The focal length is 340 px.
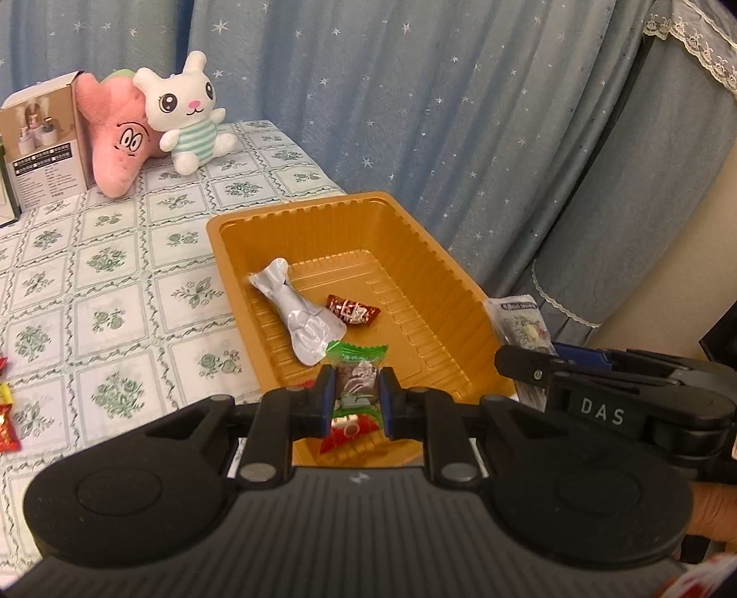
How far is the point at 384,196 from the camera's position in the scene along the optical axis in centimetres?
39.8

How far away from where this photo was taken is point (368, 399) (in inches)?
5.31

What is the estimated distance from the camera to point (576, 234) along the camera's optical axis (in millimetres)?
939

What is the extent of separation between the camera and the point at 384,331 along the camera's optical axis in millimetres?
340

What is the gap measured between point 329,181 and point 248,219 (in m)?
0.216

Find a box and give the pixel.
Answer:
[44, 147]

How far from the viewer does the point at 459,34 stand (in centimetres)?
65.0

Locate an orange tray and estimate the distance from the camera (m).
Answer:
(415, 249), 0.363 m

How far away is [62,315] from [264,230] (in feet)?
0.798

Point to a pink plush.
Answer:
[118,147]

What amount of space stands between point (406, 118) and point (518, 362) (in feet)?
2.518

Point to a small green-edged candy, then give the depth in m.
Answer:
(357, 368), 0.145 m

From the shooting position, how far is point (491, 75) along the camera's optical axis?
2.477ft

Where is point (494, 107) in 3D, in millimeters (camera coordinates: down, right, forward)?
(-534, 393, 848)

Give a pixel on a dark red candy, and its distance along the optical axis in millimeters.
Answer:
(353, 311), 326 millimeters

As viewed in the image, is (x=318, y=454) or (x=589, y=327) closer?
(x=318, y=454)

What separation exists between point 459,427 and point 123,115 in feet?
1.842

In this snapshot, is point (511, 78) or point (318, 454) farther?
point (511, 78)

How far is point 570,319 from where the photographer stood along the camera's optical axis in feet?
3.477

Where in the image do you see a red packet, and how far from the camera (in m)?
[346,435], 0.234 m

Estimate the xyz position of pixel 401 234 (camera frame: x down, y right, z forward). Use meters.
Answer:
(-0.062, 0.047, 0.377)

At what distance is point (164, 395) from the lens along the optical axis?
24.4cm

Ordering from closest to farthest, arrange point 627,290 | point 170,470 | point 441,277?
point 170,470
point 441,277
point 627,290
